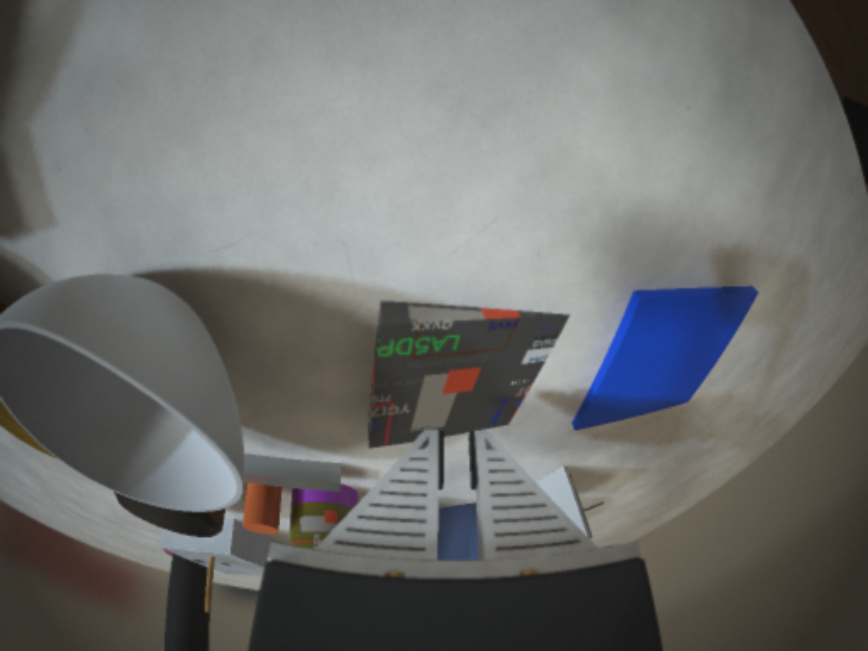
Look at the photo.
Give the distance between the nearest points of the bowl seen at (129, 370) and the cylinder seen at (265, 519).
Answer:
0.07 m.
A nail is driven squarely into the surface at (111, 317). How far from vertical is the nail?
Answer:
77°.
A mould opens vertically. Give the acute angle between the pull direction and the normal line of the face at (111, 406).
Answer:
60°.
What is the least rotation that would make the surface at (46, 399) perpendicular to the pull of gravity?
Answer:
74°.
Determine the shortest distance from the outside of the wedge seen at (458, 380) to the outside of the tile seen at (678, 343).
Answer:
0.03 m.
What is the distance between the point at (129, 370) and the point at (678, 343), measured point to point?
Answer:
0.22 m.
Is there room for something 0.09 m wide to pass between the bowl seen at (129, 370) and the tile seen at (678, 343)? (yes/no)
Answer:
Yes.
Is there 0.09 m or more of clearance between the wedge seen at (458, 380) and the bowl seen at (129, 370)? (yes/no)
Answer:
No.
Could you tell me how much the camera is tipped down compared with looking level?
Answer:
48°.
